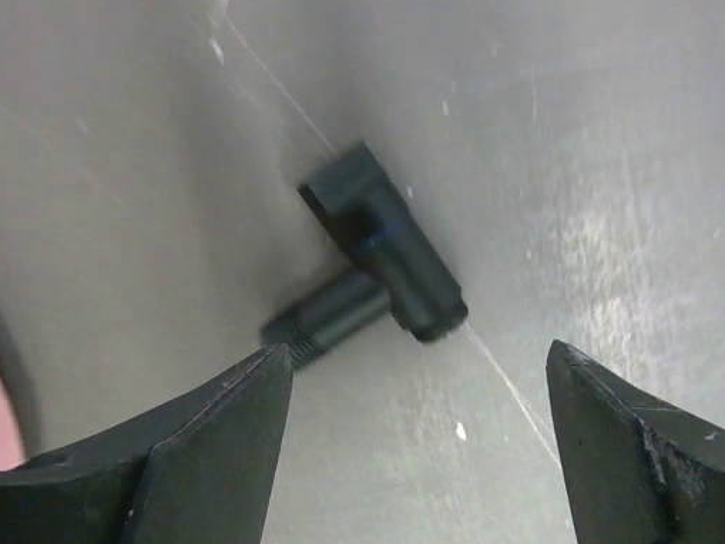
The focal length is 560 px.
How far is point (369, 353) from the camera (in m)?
0.194
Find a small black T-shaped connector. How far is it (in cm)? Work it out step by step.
Pixel: (400, 278)
Edge pixels: (262, 330), (419, 228)
Apparent size = sqrt((419 - 262)^2 + (330 - 228)^2) = 187 px
True size: about 6.0 cm
Distance from the camera = focal length * true size / apparent size = 560 * 6.0 / 187 = 18.0 cm
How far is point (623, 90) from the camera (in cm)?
17.8
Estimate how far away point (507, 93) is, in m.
0.177
